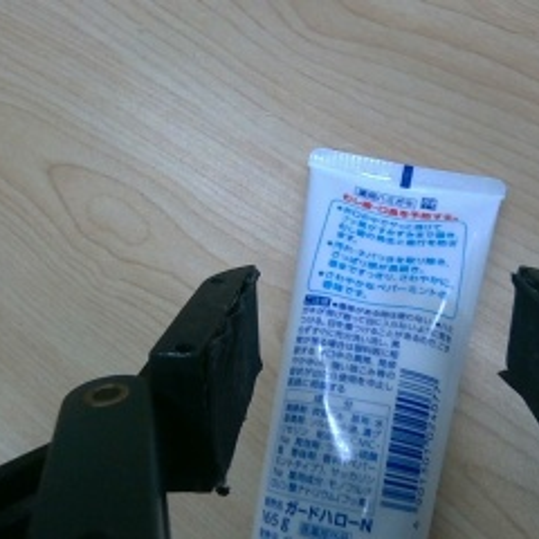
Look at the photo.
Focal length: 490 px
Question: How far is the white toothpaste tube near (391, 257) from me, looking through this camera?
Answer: Roughly 5.6 in.

